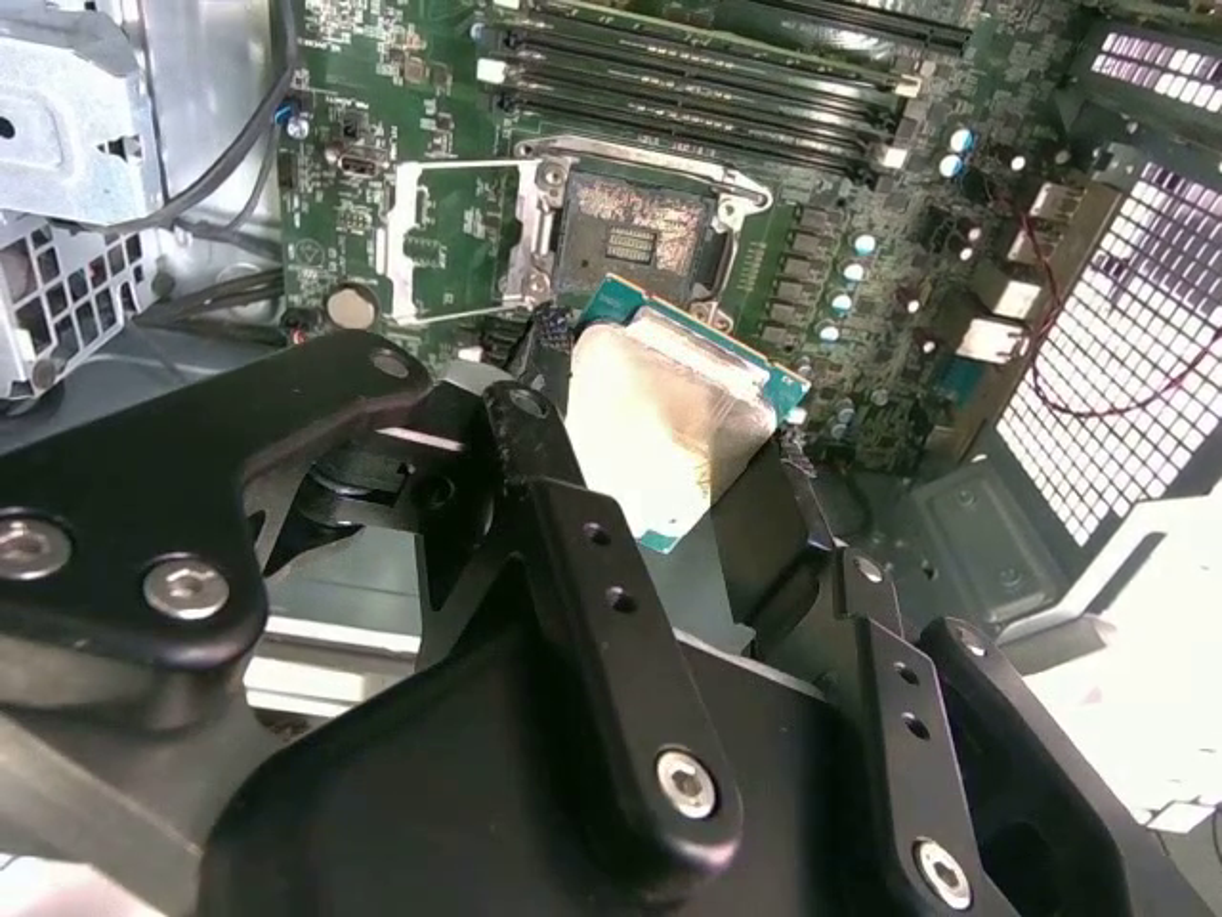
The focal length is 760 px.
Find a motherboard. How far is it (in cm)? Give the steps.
Pixel: (787, 167)
Edge pixels: (285, 236), (1012, 236)
Apparent size = 1012 - 285 = 727 px
Actual size ≈ 29.5 cm
Depth = focal length * actual size / apparent size = 760 * 29.5 / 727 = 30.8 cm
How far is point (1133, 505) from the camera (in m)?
0.22
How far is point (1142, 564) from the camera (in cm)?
23.1
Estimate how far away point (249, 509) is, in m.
0.08
